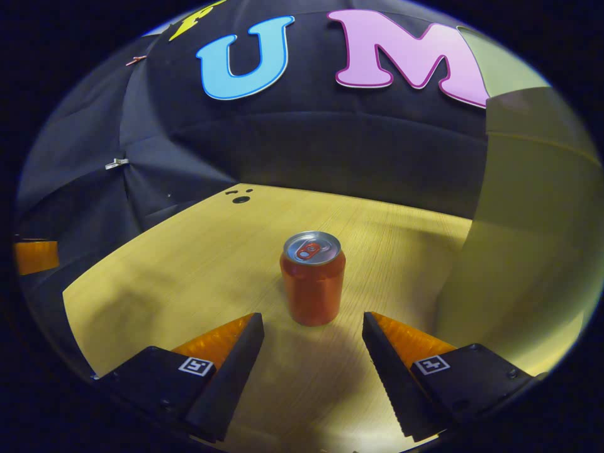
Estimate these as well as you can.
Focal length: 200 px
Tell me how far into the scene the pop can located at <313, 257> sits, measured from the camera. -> approx. 17.5 centimeters
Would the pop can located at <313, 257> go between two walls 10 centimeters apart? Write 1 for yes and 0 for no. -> 1
